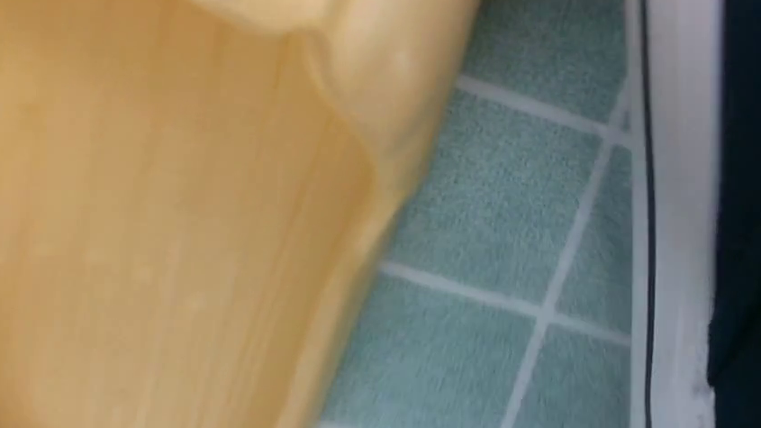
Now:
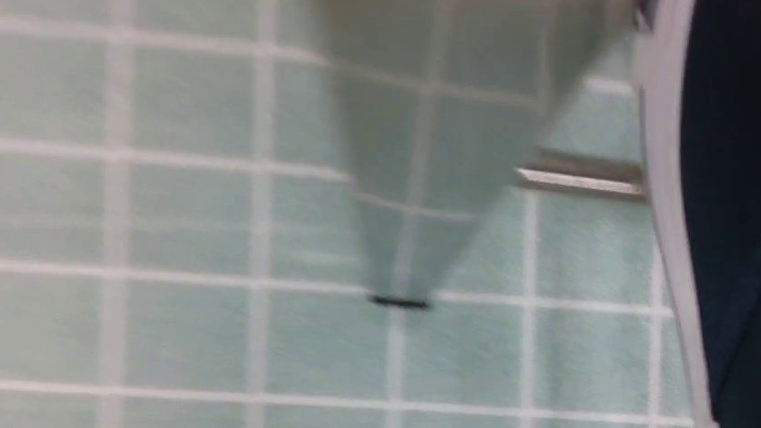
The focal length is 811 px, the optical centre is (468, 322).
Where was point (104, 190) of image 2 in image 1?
out of view
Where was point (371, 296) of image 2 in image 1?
out of view
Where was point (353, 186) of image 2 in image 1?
out of view
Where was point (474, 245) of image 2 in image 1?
out of view
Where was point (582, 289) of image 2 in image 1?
out of view
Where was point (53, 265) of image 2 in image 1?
out of view
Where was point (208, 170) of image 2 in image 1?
out of view
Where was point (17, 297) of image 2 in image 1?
out of view
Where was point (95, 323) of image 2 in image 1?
out of view
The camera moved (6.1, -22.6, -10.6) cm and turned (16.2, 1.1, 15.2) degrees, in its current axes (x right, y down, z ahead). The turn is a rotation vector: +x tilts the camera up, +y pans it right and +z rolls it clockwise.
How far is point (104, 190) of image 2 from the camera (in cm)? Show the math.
In image 1: out of view, so can't triangulate
Depth ≈ 28.2 cm
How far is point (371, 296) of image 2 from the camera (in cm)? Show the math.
In image 1: out of view, so can't triangulate
Depth ≈ 28.9 cm
